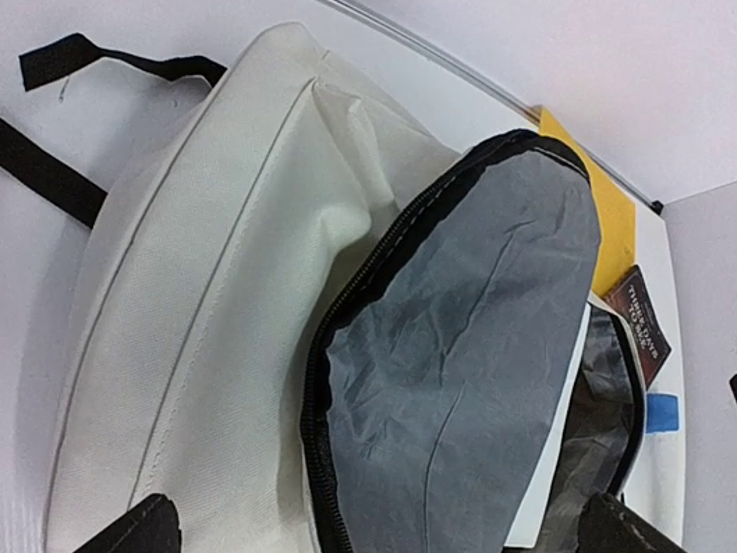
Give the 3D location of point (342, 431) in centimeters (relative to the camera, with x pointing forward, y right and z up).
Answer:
(17.4, -1.0, -5.9)

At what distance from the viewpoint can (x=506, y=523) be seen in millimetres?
219

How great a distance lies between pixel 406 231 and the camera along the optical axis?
0.178 meters

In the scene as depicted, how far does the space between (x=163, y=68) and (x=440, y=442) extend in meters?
0.310

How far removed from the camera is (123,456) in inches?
5.78

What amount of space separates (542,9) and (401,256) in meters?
0.436

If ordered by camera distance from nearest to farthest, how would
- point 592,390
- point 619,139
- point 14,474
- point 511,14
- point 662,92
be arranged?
point 14,474
point 592,390
point 511,14
point 662,92
point 619,139

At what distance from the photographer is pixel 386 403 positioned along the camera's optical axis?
187mm

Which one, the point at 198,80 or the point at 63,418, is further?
the point at 198,80

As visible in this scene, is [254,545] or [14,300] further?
[14,300]

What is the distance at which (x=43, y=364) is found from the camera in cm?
22.7

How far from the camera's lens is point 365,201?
0.635ft

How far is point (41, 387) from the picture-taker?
8.74 inches

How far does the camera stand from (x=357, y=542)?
6.55 inches

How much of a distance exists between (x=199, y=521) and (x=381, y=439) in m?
0.079

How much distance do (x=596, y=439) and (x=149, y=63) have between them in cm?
47.4

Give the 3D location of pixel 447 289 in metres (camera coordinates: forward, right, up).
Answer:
(0.208, 0.035, -0.006)

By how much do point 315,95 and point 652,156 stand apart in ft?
2.356

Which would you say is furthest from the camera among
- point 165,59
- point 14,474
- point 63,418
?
point 165,59

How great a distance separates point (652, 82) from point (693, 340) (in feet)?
1.631

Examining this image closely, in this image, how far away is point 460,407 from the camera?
206 mm

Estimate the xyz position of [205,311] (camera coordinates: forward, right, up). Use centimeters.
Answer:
(16.8, -6.0, -1.3)

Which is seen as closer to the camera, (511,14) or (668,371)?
(511,14)
